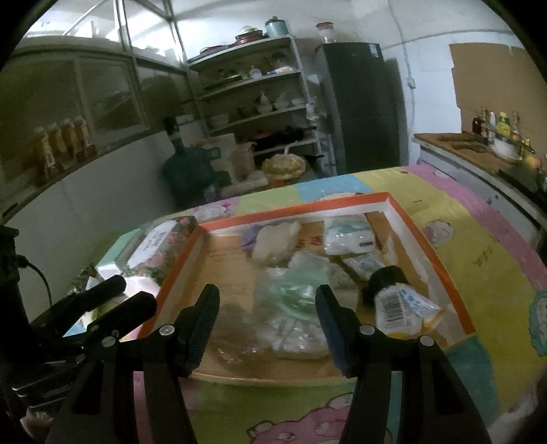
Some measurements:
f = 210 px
Q: Am I right that the barcode label near (393,297) is closer to the camera than the surface at (383,129), or not?
A: yes
Q: Who is nearer to the camera, the dark refrigerator near (362,102) or the cream-coloured fluffy plush toy near (275,244)?
A: cream-coloured fluffy plush toy
Q: checking depth order, the surface at (169,110) or the surface at (438,241) nearer the camera?
A: surface at (438,241)
Q: The surface at (402,290) is how far from the camera? Give it in mm. Roughly is fine. Leave out the unit.
A: 135
